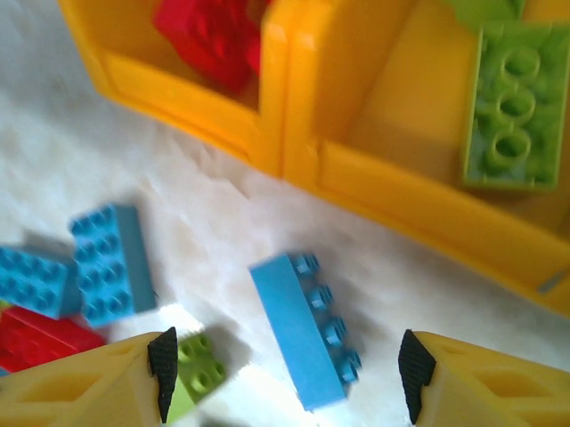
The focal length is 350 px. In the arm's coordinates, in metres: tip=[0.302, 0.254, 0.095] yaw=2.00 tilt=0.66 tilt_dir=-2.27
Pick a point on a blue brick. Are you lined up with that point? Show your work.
Blue brick: pixel (323, 366)
Spot straight below the gripper: (330, 317)
Gap right in the picture ≈ -0.002 m
Gap up in the picture ≈ -0.019 m
Picture right, in the arm's axes = (cos(yaw), sin(yaw)) = (cos(2.00), sin(2.00)) = (-0.416, 0.909)
Picture up, in the arm's axes = (-sin(yaw), cos(yaw)) = (-0.909, -0.416)
Move = gap right × picture right + gap up × picture up = -0.002 × (-0.416, 0.909) + (-0.019) × (-0.909, -0.416) = (0.018, 0.006) m
New position = tip + move = (0.302, 0.254) + (0.018, 0.006) = (0.320, 0.260) m
Length of the move = √(0.018² + 0.006²) = 0.019 m
Lined up (within 0.02 m)? 0.019 < 0.02, so yes
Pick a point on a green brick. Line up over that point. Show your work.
Green brick: pixel (474, 13)
Spot straight below the gripper: (330, 317)
Gap right in the picture ≈ 0.064 m
Gap up in the picture ≈ 0.127 m
Picture right, in the arm's axes = (cos(yaw), sin(yaw)) = (cos(2.00), sin(2.00)) = (-0.416, 0.909)
Picture up, in the arm's axes = (-sin(yaw), cos(yaw)) = (-0.909, -0.416)
Move = gap right × picture right + gap up × picture up = 0.064 × (-0.416, 0.909) + 0.127 × (-0.909, -0.416) = (-0.142, 0.005) m
New position = tip + move = (0.302, 0.254) + (-0.142, 0.005) = (0.160, 0.259) m
Length of the move = √((-0.142)² + 0.005²) = 0.142 m
Lined up before moving (within 0.02 m)? 0.142 ≥ 0.02, so no
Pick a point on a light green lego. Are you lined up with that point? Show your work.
Light green lego: pixel (523, 68)
Spot straight below the gripper: (330, 317)
Gap right in the picture ≈ 0.079 m
Gap up in the picture ≈ 0.098 m
Picture right, in the arm's axes = (cos(yaw), sin(yaw)) = (cos(2.00), sin(2.00)) = (-0.416, 0.909)
Picture up, in the arm's axes = (-sin(yaw), cos(yaw)) = (-0.909, -0.416)
Move = gap right × picture right + gap up × picture up = 0.079 × (-0.416, 0.909) + 0.098 × (-0.909, -0.416) = (-0.122, 0.031) m
New position = tip + move = (0.302, 0.254) + (-0.122, 0.031) = (0.180, 0.285) m
Length of the move = √((-0.122)² + 0.031²) = 0.126 m
Lined up (within 0.02 m)? 0.126 ≥ 0.02, so no
